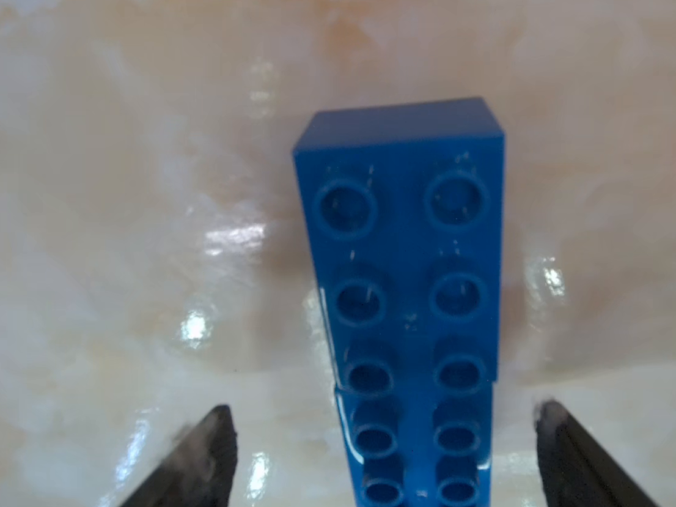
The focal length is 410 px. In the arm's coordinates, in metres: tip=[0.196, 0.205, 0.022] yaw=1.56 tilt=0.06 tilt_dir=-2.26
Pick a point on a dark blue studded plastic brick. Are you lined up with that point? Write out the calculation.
Dark blue studded plastic brick: at (401, 170)
Going straight down, the gripper lands at: (383, 431)
Error right in the picture ≈ 0.002 m
Error up in the picture ≈ 0.062 m
Picture right, in the arm's axes = (cos(yaw), sin(yaw)) = (cos(1.56), sin(1.56)) = (0.011, 1.000)
Picture up, in the arm's axes = (-sin(yaw), cos(yaw)) = (-1.000, 0.011)
Move = error right × picture right + error up × picture up = 0.002 × (0.011, 1.000) + 0.062 × (-1.000, 0.011) = (-0.062, 0.003) m
New position = tip + move = (0.196, 0.205) + (-0.062, 0.003) = (0.134, 0.208) m
Distance to move = √((-0.062)² + 0.003²) = 0.062 m
Lined up (within 0.02 m)? 0.062 ≥ 0.02, so no
